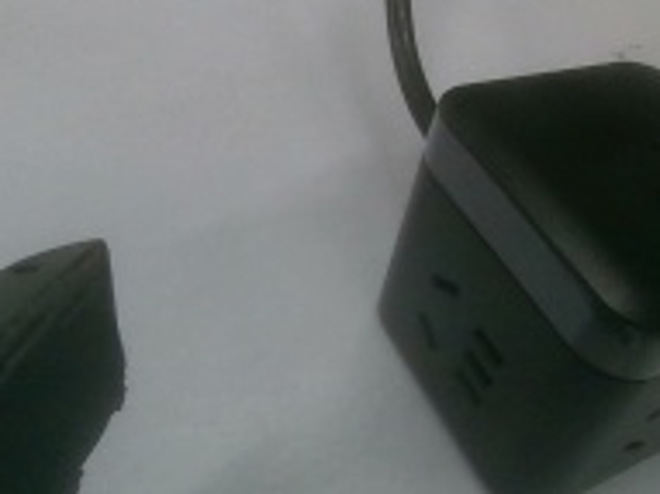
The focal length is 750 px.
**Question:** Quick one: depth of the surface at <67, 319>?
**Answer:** Around 0.078 m.

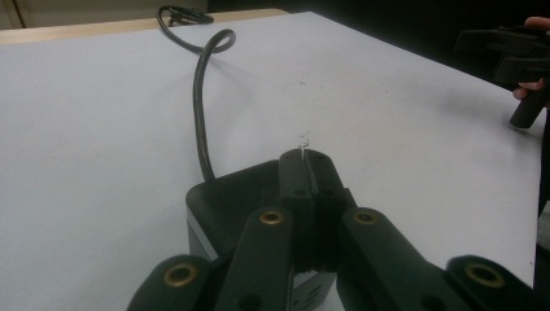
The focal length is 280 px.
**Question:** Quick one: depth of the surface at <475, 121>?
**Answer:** Around 0.379 m.

